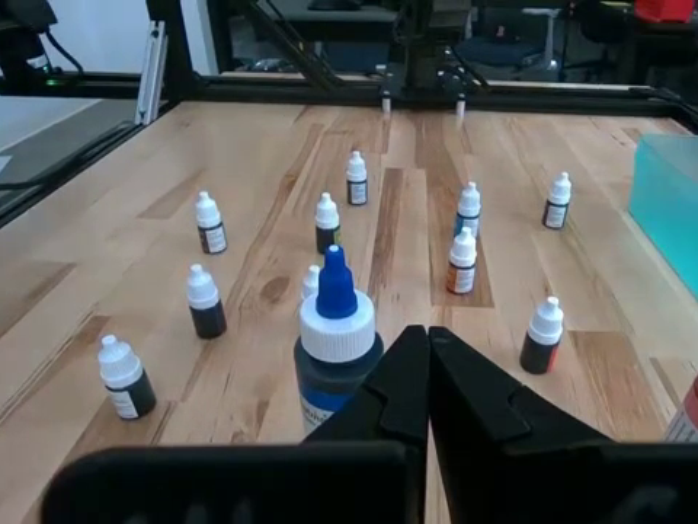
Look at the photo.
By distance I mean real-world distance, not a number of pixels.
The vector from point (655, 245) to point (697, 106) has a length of 43 cm.
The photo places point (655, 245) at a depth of 38 cm.
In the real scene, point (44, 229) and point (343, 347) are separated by 37 cm, point to point.
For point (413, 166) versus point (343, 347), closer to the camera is point (343, 347).
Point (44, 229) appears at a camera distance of 42 cm.
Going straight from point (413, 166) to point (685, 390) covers 34 cm.
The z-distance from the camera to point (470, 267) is 32 cm.
